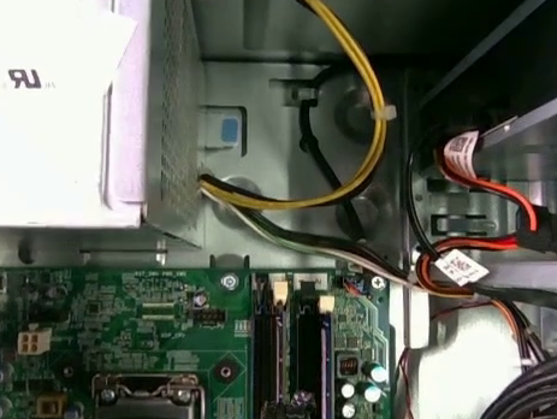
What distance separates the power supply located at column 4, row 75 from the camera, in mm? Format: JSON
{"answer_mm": 91}
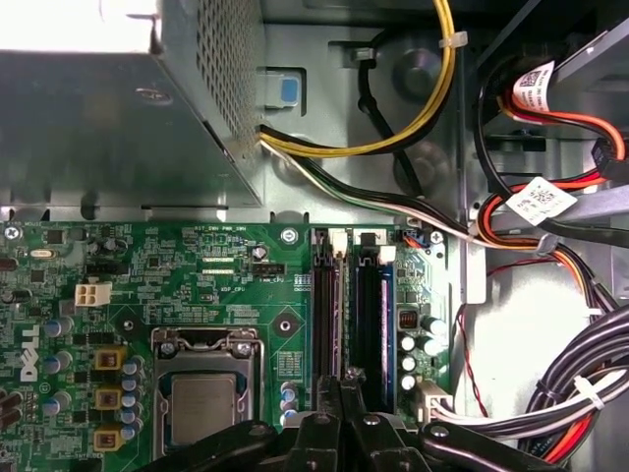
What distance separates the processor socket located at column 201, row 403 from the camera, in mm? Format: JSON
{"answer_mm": 180}
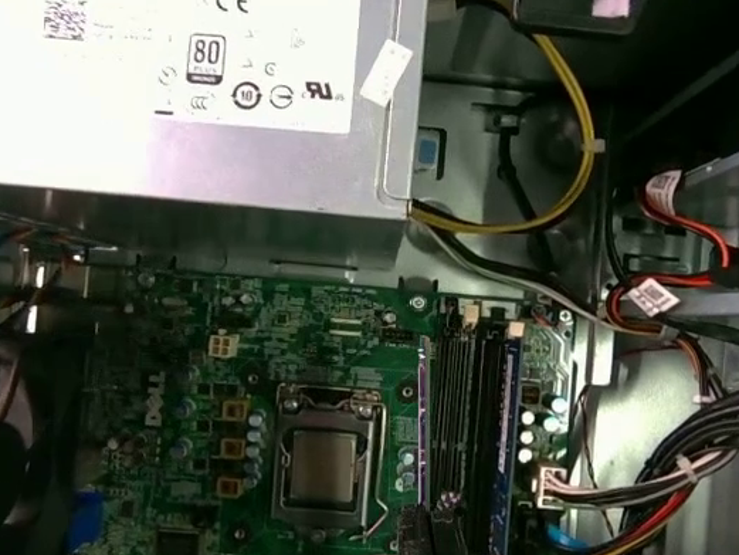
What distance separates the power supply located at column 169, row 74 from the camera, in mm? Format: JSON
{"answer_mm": 137}
